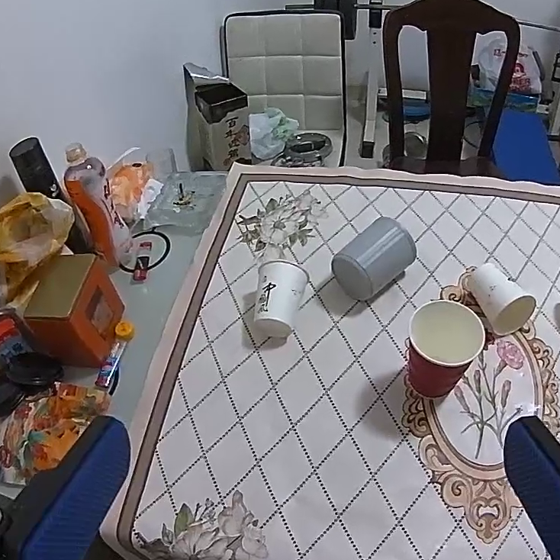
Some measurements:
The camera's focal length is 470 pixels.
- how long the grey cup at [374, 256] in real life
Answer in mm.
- 124 mm
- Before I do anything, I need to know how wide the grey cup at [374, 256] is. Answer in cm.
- 8.0 cm
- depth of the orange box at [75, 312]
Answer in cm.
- 55.1 cm
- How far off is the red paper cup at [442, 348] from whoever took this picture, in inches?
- 19.6 in
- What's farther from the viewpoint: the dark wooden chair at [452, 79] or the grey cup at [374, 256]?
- the dark wooden chair
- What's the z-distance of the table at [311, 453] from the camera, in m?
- 0.531 m
